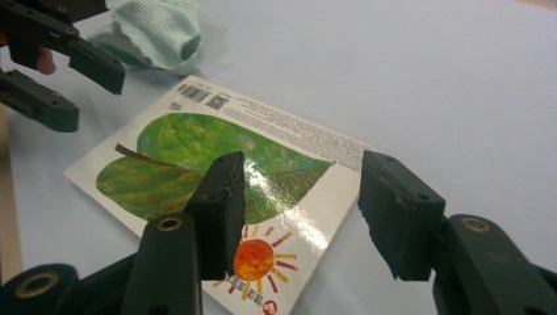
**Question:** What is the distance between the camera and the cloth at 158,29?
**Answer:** 25.9 cm

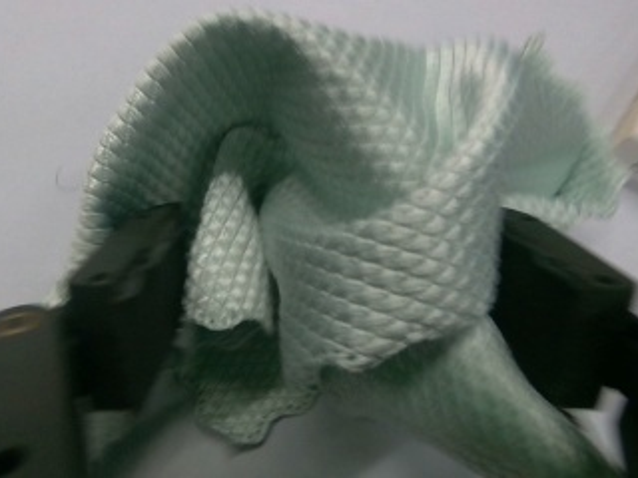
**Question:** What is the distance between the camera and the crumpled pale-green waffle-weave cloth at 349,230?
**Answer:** 6.9 cm

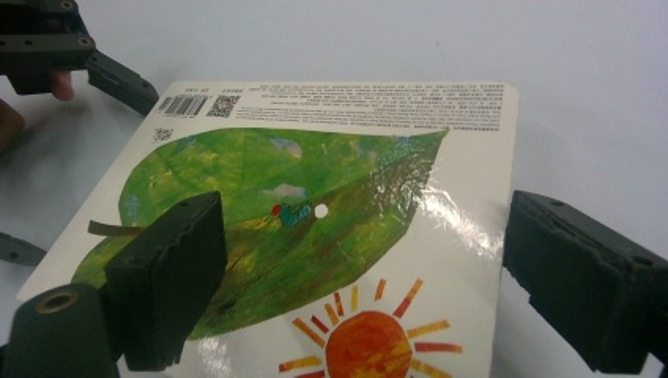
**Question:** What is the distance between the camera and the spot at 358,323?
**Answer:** 8.6 cm

